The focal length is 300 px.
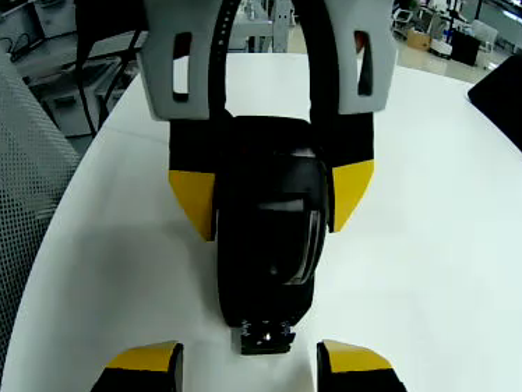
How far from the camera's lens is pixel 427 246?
18.4 centimetres

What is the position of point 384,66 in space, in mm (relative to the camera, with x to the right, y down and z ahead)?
(49, -51, 101)

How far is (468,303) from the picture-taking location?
15.0cm

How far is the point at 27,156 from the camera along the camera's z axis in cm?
19.1

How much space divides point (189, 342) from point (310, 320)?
64 millimetres

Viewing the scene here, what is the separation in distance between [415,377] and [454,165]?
22.4 cm

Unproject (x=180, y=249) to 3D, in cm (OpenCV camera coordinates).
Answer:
(-4.9, 3.2, 17.4)

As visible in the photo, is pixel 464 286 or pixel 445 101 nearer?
pixel 464 286

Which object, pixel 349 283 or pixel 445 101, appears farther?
pixel 445 101

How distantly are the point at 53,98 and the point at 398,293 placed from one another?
1479 mm

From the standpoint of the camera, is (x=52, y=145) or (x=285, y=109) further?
(x=285, y=109)

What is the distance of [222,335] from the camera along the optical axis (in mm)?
137

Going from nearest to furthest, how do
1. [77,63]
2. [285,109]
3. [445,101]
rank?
[285,109] < [445,101] < [77,63]

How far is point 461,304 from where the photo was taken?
5.90 inches

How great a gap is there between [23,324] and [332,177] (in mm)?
192

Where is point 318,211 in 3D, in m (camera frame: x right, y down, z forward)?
(0.021, 0.005, 0.106)

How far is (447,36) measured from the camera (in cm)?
357.9

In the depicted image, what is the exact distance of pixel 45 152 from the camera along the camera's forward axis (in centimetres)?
21.0

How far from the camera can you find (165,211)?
7.69 inches

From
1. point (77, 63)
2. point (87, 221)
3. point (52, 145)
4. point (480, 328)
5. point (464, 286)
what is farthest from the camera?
point (77, 63)

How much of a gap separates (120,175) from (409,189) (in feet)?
0.785

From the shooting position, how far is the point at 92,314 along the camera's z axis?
136 millimetres

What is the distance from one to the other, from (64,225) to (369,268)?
21.0cm
